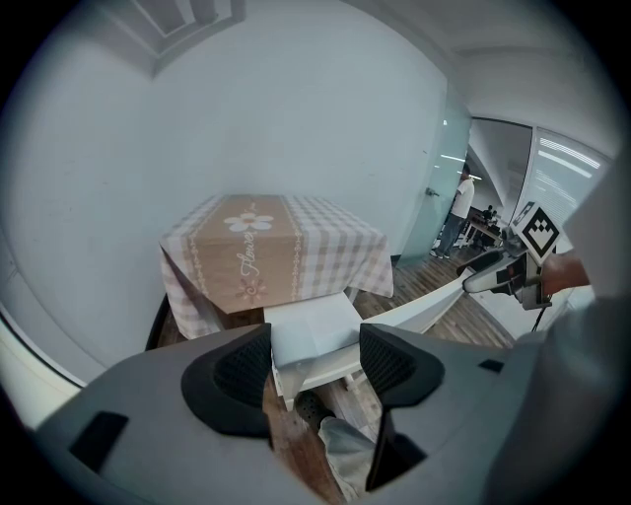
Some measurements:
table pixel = (x=277, y=242)
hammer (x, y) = No hammer in this image
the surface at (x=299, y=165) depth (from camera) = 93cm
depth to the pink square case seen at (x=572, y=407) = No pink square case in view
